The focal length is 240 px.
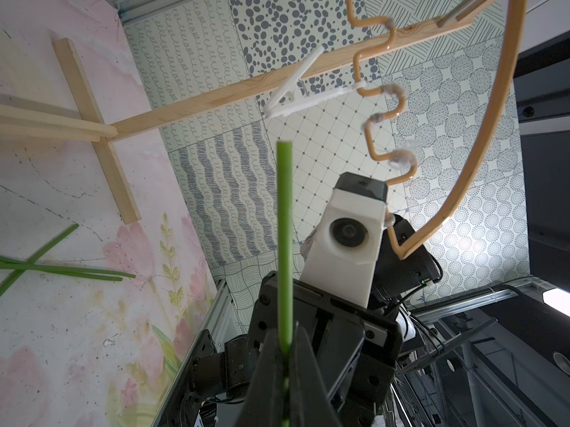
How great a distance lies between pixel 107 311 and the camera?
32.5 centimetres

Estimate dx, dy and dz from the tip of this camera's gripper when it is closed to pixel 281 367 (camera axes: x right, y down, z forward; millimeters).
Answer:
(-1, -3, -19)

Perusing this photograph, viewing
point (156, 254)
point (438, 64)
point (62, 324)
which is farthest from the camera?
point (438, 64)

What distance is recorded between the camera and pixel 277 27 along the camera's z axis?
62.7 centimetres

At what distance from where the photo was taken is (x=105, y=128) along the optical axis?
34.6 cm

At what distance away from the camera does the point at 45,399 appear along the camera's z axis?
234 mm

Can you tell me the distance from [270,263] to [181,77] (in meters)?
0.564

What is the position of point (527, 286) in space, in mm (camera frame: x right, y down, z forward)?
(744, 211, 742)

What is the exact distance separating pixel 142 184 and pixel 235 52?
0.419 m

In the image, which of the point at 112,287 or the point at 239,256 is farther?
the point at 239,256

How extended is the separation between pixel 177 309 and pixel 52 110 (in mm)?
364

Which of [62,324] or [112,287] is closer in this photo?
[62,324]

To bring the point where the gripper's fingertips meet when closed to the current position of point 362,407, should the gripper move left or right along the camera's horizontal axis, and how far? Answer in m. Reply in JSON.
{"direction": "right", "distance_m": 0.050}

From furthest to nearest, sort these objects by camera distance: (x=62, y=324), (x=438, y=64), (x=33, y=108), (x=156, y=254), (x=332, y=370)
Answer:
(x=438, y=64) → (x=156, y=254) → (x=33, y=108) → (x=62, y=324) → (x=332, y=370)

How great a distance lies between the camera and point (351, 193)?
13.6 cm

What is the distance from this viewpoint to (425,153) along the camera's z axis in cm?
68.0

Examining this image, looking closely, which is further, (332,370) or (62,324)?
(62,324)

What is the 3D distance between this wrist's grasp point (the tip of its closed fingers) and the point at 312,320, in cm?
5.5

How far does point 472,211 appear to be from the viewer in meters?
0.720

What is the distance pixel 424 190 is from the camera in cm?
70.1

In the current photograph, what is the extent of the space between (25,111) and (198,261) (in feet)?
1.465

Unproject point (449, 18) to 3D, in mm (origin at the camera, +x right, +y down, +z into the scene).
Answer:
(233, -258, 332)

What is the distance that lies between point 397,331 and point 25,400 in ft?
1.070

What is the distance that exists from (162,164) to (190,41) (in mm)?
334

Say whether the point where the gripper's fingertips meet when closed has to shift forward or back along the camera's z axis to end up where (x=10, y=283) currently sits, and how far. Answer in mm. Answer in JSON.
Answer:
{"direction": "forward", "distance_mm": 131}

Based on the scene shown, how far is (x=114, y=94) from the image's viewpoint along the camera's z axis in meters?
0.463

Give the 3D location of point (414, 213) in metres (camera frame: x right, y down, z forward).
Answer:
(0.386, 0.000, 0.716)
